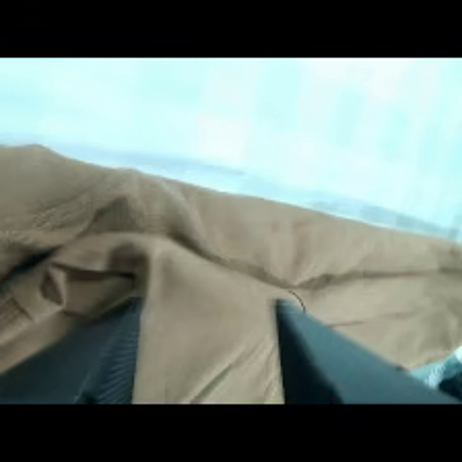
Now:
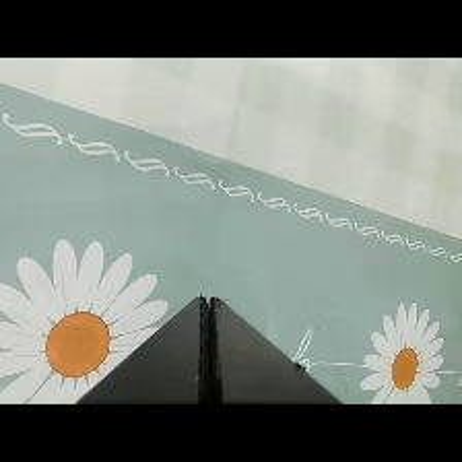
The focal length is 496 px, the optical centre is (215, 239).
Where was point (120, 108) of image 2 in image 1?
out of view
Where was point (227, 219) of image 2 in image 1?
out of view
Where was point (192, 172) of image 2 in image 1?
out of view
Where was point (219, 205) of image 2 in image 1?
out of view
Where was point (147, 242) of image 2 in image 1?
out of view
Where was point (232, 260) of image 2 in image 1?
out of view
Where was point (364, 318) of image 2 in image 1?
out of view
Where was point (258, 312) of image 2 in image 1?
out of view
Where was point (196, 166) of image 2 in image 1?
out of view
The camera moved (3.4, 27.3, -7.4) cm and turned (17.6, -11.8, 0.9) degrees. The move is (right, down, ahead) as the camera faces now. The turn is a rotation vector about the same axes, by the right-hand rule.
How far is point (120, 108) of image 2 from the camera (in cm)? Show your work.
Same point in image 1: out of view, so can't triangulate
Estimated depth ≈ 29.1 cm
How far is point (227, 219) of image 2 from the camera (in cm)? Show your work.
Same point in image 1: out of view, so can't triangulate
Estimated depth ≈ 33.7 cm
